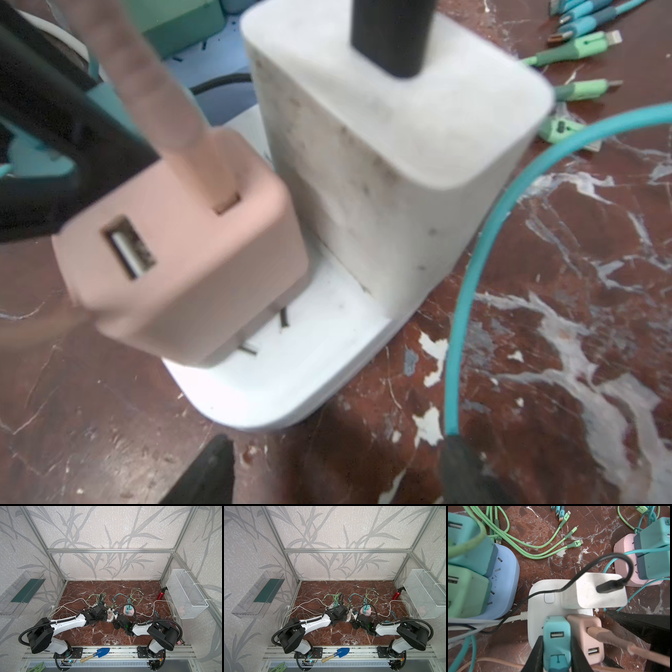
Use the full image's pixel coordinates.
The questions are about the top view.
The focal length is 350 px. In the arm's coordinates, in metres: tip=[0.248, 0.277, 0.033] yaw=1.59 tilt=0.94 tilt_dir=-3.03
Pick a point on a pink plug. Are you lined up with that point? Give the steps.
Pink plug: pixel (182, 261)
Where the gripper would land if lowered straight down: (338, 449)
Offset right in the image ≈ -0.018 m
Offset up in the image ≈ 0.028 m
Image right, in the arm's axes = (cos(yaw), sin(yaw)) = (cos(1.59), sin(1.59)) = (-0.019, 1.000)
Image up, in the arm's axes = (-sin(yaw), cos(yaw)) = (-1.000, -0.019)
Move = offset right · image right + offset up · image up = -0.018 · (-0.019, 1.000) + 0.028 · (-1.000, -0.019) = (-0.028, -0.019) m
Goal = tip + move = (0.248, 0.277) + (-0.028, -0.019) = (0.220, 0.258) m
Length of the move = √((-0.028)² + (-0.019)²) = 0.034 m
Lined up (within 0.02 m)? 0.034 ≥ 0.02, so no
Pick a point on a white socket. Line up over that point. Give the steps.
White socket: pixel (305, 369)
Where the gripper would land if lowered straight down: (338, 449)
Offset right in the image ≈ -0.006 m
Offset up in the image ≈ 0.018 m
Image right, in the arm's axes = (cos(yaw), sin(yaw)) = (cos(1.59), sin(1.59)) = (-0.019, 1.000)
Image up, in the arm's axes = (-sin(yaw), cos(yaw)) = (-1.000, -0.019)
Move = offset right · image right + offset up · image up = -0.006 · (-0.019, 1.000) + 0.018 · (-1.000, -0.019) = (-0.018, -0.006) m
Goal = tip + move = (0.248, 0.277) + (-0.018, -0.006) = (0.230, 0.271) m
Length of the move = √((-0.018)² + (-0.006)²) = 0.019 m
Lined up to begin with (within 0.02 m)? 0.019 < 0.02, so yes
